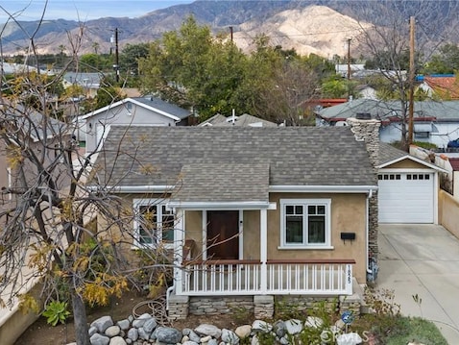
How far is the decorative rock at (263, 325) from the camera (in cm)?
1067.2
